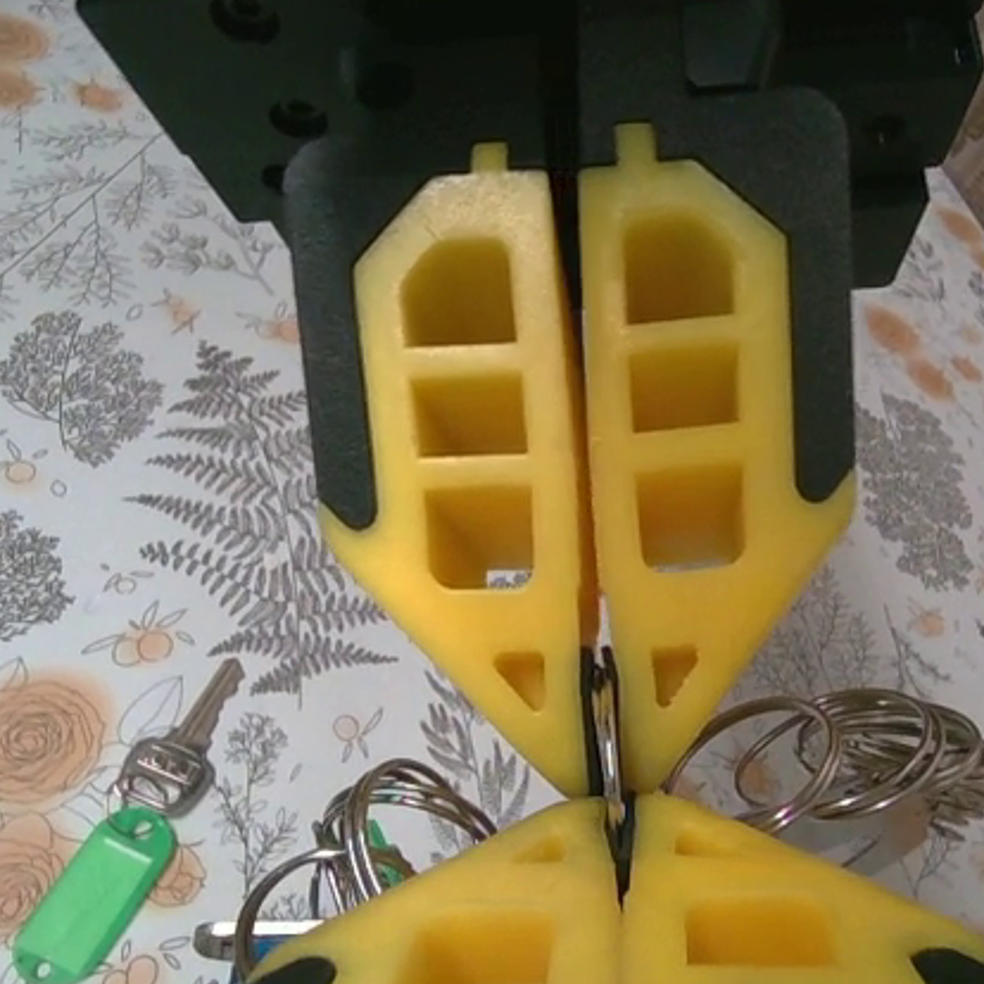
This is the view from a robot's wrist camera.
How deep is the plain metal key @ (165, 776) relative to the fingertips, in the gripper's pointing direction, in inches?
5.7 inches
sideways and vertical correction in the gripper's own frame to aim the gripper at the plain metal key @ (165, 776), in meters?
0.133 meters to the left, 0.121 meters down
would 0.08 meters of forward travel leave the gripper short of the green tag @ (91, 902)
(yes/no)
Yes
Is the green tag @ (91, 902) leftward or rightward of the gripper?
Left
